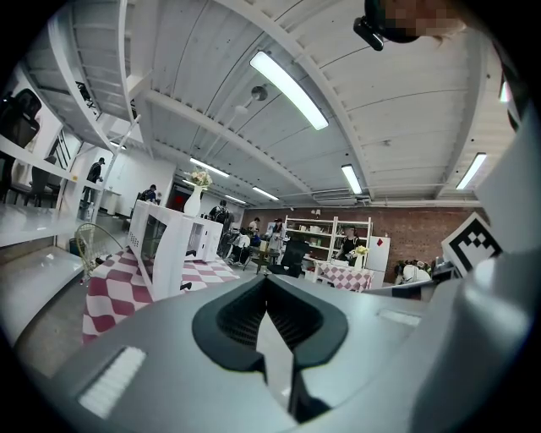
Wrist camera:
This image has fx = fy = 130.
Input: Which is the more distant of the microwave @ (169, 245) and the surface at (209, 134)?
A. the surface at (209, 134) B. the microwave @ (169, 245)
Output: A.
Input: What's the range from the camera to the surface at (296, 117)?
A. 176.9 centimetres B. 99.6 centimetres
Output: A.
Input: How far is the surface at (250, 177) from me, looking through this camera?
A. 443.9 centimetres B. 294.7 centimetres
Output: A.
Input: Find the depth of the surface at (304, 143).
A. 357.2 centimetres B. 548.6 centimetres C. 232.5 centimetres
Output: C.
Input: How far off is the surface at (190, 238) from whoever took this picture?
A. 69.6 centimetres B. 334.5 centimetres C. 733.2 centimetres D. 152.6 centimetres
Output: A.
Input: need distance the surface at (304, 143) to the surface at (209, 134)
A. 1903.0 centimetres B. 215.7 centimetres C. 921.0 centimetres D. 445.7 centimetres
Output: B.
